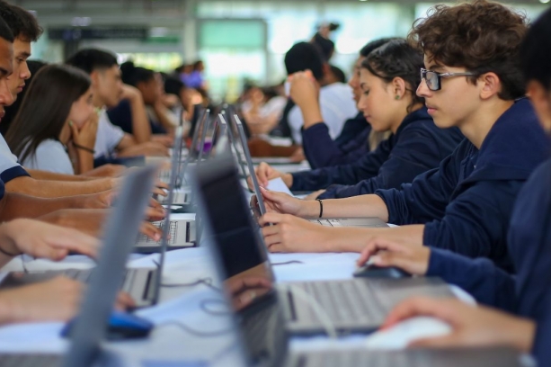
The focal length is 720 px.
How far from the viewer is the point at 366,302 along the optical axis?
3.97 feet

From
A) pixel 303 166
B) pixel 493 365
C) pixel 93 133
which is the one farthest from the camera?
pixel 303 166

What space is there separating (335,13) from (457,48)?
14.7m

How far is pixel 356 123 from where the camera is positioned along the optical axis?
398 centimetres

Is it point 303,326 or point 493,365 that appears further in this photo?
point 303,326

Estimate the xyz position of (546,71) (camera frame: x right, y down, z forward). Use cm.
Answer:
(39, -16, 106)

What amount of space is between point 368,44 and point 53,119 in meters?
1.48

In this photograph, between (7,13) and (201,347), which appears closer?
(201,347)

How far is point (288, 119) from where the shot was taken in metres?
5.93

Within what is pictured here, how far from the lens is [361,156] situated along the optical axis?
347cm

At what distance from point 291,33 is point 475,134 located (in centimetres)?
1460

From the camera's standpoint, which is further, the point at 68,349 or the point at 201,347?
the point at 201,347

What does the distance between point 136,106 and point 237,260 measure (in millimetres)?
4408

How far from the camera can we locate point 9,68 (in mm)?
1836

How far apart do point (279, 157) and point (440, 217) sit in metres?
2.84

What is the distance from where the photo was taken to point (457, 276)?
1.38 m

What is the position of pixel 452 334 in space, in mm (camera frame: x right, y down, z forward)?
(236, 200, 967)

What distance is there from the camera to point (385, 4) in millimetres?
16283

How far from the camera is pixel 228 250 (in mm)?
1136

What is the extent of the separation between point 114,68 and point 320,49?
1387 mm

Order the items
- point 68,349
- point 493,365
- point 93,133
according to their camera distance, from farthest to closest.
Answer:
point 93,133, point 493,365, point 68,349

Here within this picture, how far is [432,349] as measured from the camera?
962 mm

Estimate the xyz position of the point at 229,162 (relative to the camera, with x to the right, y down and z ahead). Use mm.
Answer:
(-74, -34, 1164)
